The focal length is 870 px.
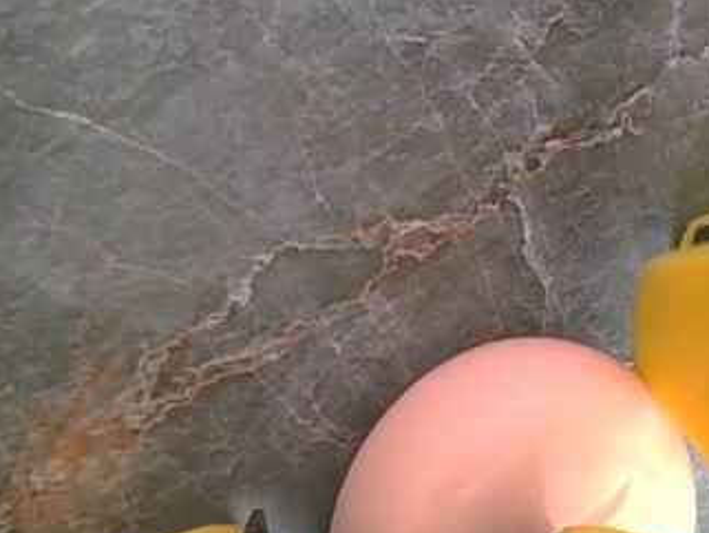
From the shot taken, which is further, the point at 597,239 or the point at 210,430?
the point at 597,239

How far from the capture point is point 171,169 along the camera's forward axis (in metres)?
0.09

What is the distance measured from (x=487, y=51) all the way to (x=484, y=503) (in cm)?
5.4

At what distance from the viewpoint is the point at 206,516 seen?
9.9 centimetres

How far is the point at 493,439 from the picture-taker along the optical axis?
0.321 feet

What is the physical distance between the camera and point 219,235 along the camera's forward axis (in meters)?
0.09

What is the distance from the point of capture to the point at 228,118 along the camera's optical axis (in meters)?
0.09

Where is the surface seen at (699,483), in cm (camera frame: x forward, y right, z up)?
(13.7, 5.5, -3.5)

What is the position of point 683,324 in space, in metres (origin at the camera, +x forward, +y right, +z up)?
(0.098, 0.038, -0.007)

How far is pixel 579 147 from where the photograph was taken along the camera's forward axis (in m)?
0.12

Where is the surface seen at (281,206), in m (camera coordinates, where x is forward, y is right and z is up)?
(0.097, -0.008, 0.007)

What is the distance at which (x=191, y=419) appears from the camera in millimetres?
96

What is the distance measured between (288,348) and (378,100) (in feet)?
0.10

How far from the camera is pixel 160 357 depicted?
9.3 centimetres

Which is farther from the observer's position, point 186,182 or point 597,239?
point 597,239

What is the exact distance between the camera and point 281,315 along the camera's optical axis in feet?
0.33

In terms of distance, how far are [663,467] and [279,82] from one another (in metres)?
0.07

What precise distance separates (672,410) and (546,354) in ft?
0.05

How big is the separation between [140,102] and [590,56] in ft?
0.20
